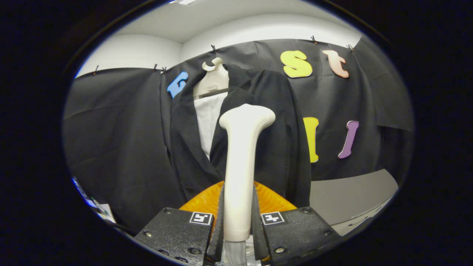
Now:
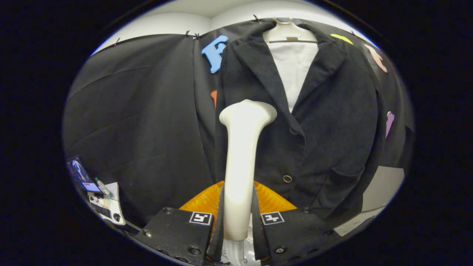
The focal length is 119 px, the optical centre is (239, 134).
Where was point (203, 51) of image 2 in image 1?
[168, 88]
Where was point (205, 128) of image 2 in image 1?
[174, 161]
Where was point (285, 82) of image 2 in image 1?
[203, 137]
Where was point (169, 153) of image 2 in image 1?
[147, 183]
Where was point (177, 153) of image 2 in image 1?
[154, 183]
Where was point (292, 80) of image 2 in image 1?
[208, 135]
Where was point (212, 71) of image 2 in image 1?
hidden
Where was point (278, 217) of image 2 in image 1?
on the gripper
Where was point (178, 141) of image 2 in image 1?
[153, 173]
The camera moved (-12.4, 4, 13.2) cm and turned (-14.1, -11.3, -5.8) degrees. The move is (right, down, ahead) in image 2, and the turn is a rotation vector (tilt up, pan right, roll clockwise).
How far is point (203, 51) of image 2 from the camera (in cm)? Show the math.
Match in image 1: (168, 88)
Lens distortion: too large to triangulate
Depth by eye ≈ 69.9 cm
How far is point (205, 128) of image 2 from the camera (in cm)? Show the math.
Match in image 1: (174, 161)
Lens distortion: too large to triangulate
Depth by eye ≈ 87.3 cm
